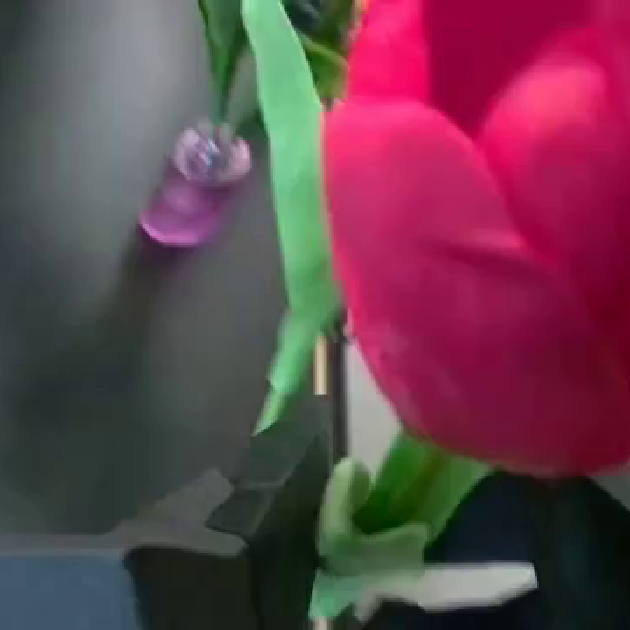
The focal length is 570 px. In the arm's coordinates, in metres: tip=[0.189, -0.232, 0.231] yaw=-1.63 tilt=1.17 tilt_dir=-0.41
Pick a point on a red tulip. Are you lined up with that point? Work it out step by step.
Red tulip: pixel (555, 228)
Spot straight below the gripper: (62, 626)
Offset right in the picture ≈ -0.028 m (as if seen from straight overhead; perspective puts the point's pixel right of the landing spot)
Offset up in the picture ≈ -0.011 m (as if seen from straight overhead; perspective puts the point's pixel above the landing spot)
Picture right, in the arm's axes = (cos(yaw), sin(yaw)) = (cos(-1.63), sin(-1.63)) = (-0.059, -0.998)
Picture up, in the arm's axes = (-sin(yaw), cos(yaw)) = (0.998, -0.059)
Move = offset right * picture right + offset up * picture up = -0.028 * (-0.059, -0.998) + (-0.011) * (0.998, -0.059) = (-0.009, 0.029) m
Goal = tip + move = (0.189, -0.232) + (-0.009, 0.029) = (0.180, -0.203) m
Distance to move = sqrt((-0.009)^2 + 0.029^2) = 0.030 m
Lined up (within 0.02 m)? 0.030 >= 0.02, so no
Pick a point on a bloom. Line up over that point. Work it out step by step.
Bloom: pixel (529, 263)
Spot straight below the gripper: (62, 626)
Offset right in the picture ≈ -0.028 m (as if seen from straight overhead; perspective puts the point's pixel right of the landing spot)
Offset up in the picture ≈ -0.013 m (as if seen from straight overhead; perspective puts the point's pixel above the landing spot)
Picture right, in the arm's axes = (cos(yaw), sin(yaw)) = (cos(-1.63), sin(-1.63)) = (-0.059, -0.998)
Picture up, in the arm's axes = (-sin(yaw), cos(yaw)) = (0.998, -0.059)
Move = offset right * picture right + offset up * picture up = -0.028 * (-0.059, -0.998) + (-0.013) * (0.998, -0.059) = (-0.011, 0.029) m
Goal = tip + move = (0.189, -0.232) + (-0.011, 0.029) = (0.178, -0.203) m
Distance to move = sqrt((-0.011)^2 + 0.029^2) = 0.031 m
Lined up already (within 0.02 m)? 0.031 >= 0.02, so no
